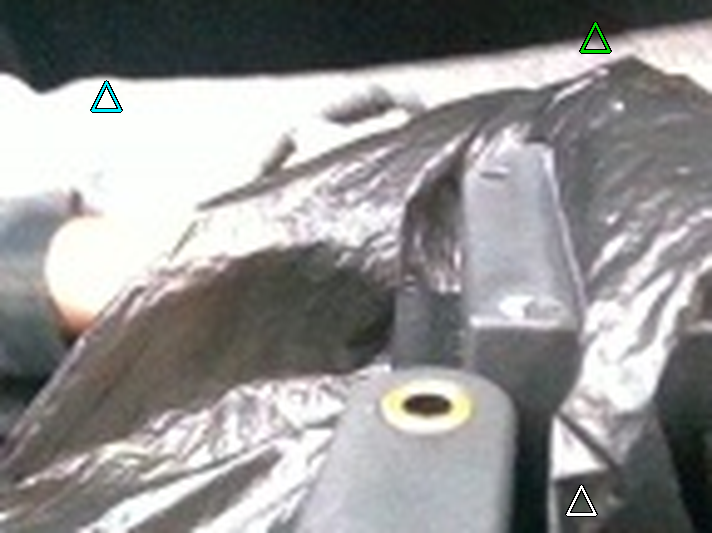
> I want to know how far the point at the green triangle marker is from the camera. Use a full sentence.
In this image, the depth of the point at the green triangle marker is roughly 1.27 m.
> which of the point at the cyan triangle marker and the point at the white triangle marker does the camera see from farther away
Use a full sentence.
Between the point at the white triangle marker and the point at the cyan triangle marker, the one that lies farther from the camera is the point at the cyan triangle marker.
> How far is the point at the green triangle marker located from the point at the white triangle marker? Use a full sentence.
The actual distance between the point at the green triangle marker and the point at the white triangle marker is close to 1.26 m.
